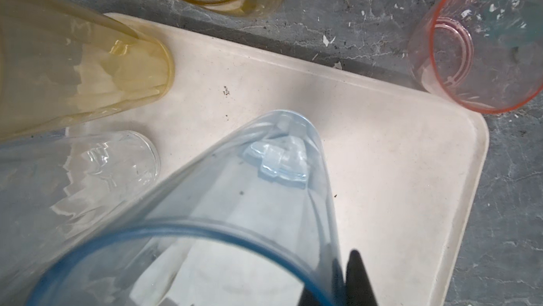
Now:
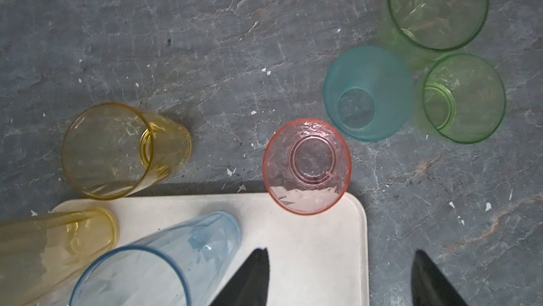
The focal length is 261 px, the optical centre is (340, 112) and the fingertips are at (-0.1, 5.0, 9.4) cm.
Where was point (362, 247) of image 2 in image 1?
[469, 178]
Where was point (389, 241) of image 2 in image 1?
[498, 181]
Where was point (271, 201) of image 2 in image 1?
[372, 92]
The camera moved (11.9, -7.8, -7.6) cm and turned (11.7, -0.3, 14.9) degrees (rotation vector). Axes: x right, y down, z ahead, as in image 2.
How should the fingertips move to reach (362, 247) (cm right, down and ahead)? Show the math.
Same point in image 1: (469, 178)
Lens distortion: small
With the camera's turn undone = (469, 178) rotated by (-11.7, 0.3, -14.9) degrees = (499, 199)
Shift in x = 499 - 362 = 137 px
Pixels from centre = 499 - 340 = 159 px
Depth = (focal length · move right - pixels from centre · move ahead) / shift = (261 · 11.9 - 159 · (-7.6)) / 137 = (3105.9 - (-1208.4)) / 137 = 4314.3 / 137 = 31.5 cm
Right of the camera ≈ 2.7 cm
Down from the camera ≈ 15.2 cm
Offset = (right, down, depth) - fingertips = (2.7, 15.2, 31.5) - (-0.1, 5.0, 9.4) = (2.8, 10.2, 22.1) cm
Between the fingers? no
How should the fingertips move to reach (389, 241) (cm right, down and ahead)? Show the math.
Same point in image 1: (498, 181)
Lens distortion: small
With the camera's turn undone = (498, 181) rotated by (-11.7, 0.3, -14.9) degrees = (530, 194)
Shift in x = 530 - 389 = 141 px
Pixels from centre = 530 - 340 = 190 px
Depth = (focal length · move right - pixels from centre · move ahead) / shift = (261 · 11.9 - 190 · (-7.6)) / 141 = (3105.9 - (-1444)) / 141 = 4549.9 / 141 = 32.3 cm
Right of the camera ≈ 6.2 cm
Down from the camera ≈ 15.0 cm
Offset = (right, down, depth) - fingertips = (6.2, 15.0, 32.3) - (-0.1, 5.0, 9.4) = (6.3, 10.0, 22.9) cm
Between the fingers? no
